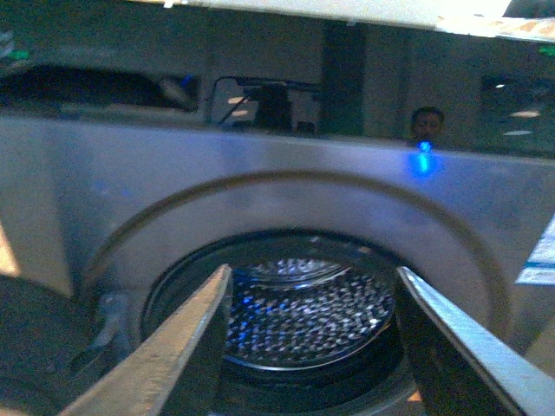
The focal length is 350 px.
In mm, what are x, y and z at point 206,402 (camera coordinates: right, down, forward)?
(-16, 44, 79)

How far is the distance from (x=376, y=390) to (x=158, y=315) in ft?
1.196

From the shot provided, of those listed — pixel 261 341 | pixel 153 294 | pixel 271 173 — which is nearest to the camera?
pixel 271 173

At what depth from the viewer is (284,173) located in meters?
0.281

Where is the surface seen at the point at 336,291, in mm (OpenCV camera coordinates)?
(114, 153, 673)

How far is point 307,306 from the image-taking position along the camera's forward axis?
0.699 meters

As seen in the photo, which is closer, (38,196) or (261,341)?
(38,196)

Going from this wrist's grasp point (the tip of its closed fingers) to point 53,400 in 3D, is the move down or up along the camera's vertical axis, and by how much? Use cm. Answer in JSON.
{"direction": "down", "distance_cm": 17.2}

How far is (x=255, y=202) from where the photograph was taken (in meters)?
0.298

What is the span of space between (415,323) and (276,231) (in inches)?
9.23

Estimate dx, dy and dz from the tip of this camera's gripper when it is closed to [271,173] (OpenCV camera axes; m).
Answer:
(-0.015, -0.050, 0.179)

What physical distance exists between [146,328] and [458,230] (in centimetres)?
33.1

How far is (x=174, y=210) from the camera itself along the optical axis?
0.299m

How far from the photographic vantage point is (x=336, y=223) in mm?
311

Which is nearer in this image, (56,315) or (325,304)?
(56,315)

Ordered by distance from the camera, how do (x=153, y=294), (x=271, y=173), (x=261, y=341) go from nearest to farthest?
(x=271, y=173)
(x=153, y=294)
(x=261, y=341)

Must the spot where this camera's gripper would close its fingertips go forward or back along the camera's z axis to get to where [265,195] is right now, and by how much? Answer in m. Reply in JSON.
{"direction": "forward", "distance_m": 0.193}

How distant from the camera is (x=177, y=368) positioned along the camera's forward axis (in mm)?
62

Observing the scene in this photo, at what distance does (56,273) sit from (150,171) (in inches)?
6.13

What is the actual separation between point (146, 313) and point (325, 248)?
0.202 metres

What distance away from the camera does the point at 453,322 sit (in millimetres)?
73

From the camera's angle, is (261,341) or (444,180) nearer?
(444,180)

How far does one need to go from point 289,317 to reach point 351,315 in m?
0.134

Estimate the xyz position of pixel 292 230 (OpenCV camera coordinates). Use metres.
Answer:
(0.014, 0.015, 0.315)

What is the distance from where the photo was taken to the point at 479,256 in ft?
1.069

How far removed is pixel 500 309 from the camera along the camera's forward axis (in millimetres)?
365

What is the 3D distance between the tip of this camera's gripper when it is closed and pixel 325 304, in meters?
0.609
